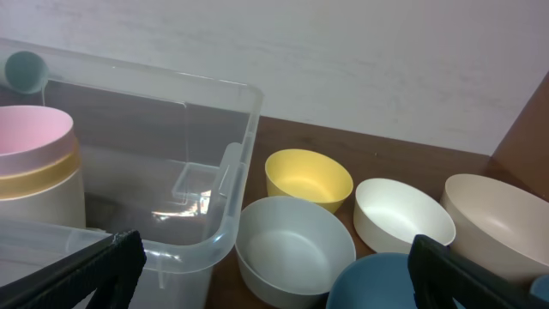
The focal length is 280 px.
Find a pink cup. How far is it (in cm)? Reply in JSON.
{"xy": [37, 133], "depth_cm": 21.8}
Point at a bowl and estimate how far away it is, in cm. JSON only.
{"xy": [294, 240], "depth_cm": 31.6}
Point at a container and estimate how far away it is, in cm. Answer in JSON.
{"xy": [399, 214], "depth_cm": 38.4}
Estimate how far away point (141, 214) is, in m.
0.308
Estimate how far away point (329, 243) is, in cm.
29.4
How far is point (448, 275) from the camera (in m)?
0.074
